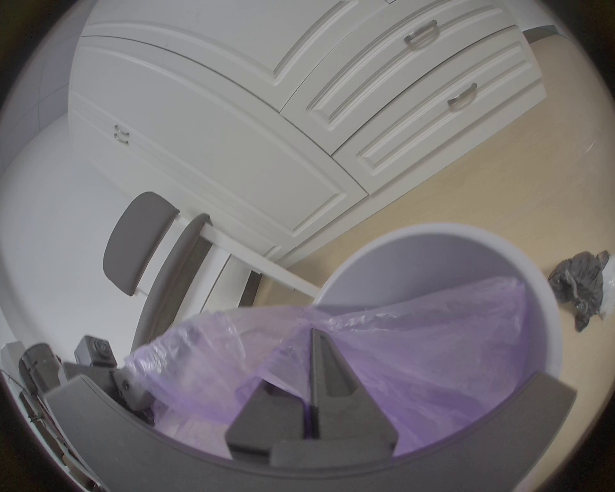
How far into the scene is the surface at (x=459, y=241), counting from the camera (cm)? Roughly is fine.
10
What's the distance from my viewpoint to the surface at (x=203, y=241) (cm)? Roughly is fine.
28
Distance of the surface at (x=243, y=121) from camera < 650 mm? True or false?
True.
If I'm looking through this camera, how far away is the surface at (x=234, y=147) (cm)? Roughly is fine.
44
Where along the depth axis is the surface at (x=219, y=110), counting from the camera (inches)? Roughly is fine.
14
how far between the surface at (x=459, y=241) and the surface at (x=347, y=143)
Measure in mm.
407
